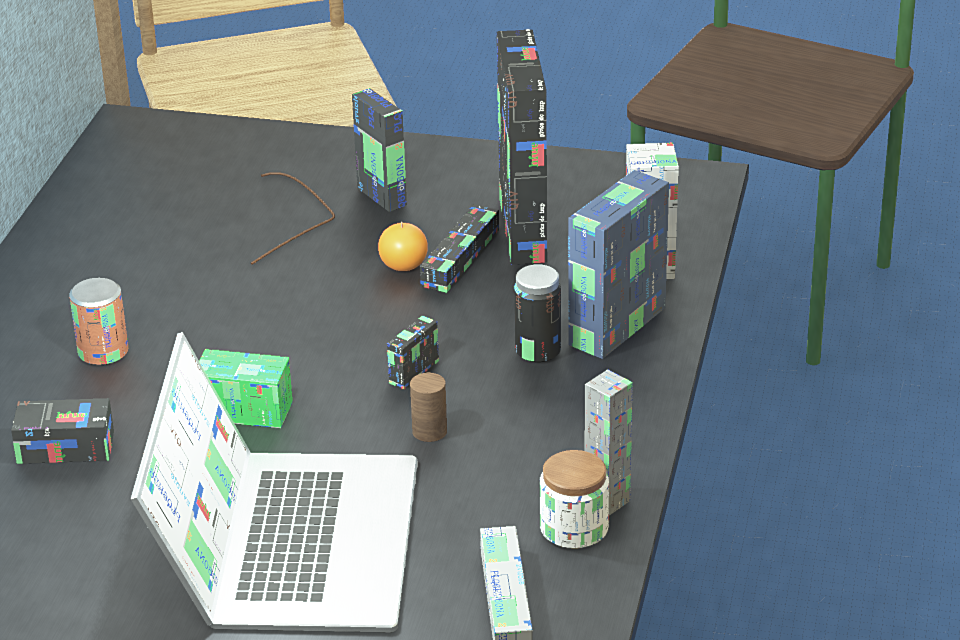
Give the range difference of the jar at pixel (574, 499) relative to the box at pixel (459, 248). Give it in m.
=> -0.58m.
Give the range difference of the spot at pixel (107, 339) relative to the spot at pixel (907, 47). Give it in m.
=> -1.05m.
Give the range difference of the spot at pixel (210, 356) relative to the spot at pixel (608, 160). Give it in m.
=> -0.58m.
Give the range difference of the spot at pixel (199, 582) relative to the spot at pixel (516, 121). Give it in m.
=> -0.55m.
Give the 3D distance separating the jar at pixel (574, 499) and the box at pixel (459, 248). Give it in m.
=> 0.69m.
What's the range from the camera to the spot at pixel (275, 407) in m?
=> 3.18m.
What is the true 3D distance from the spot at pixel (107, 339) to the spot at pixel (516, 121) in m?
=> 0.68m.
